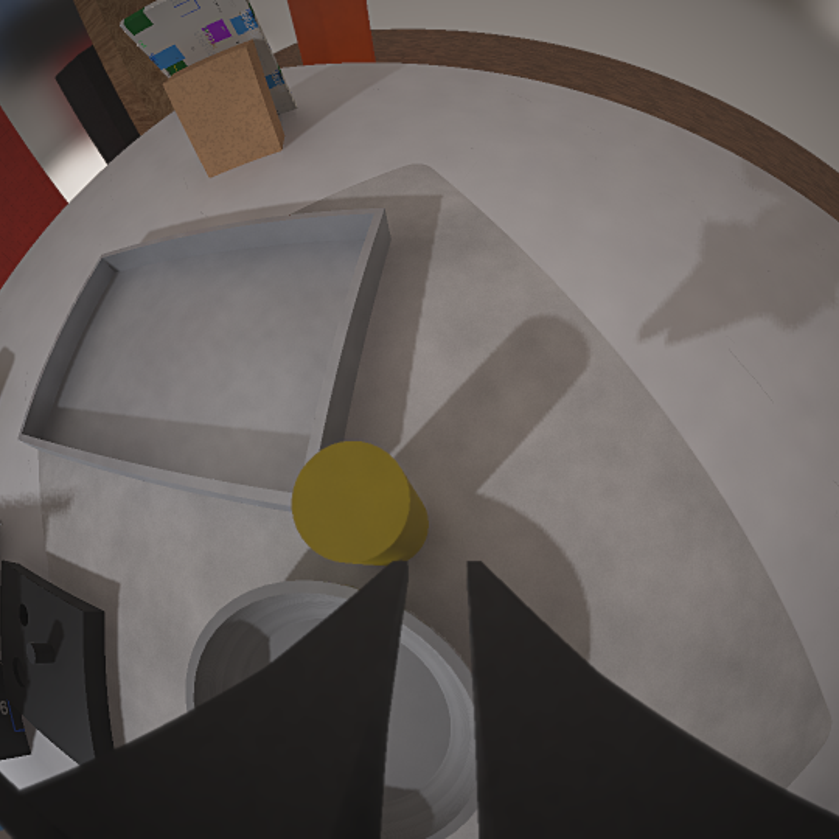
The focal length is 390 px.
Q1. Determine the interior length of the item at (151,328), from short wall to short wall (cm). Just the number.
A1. 25.9

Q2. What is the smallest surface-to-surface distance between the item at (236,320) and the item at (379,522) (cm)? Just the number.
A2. 0.8

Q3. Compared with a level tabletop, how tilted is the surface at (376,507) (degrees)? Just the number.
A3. 0

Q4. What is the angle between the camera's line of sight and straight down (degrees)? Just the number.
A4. 23

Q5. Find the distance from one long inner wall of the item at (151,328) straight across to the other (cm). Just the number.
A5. 16.2

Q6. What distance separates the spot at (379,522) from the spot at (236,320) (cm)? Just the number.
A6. 17.1

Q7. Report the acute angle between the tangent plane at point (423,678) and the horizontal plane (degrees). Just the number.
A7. 1

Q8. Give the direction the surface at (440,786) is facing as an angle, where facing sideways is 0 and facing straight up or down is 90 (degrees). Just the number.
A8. 46

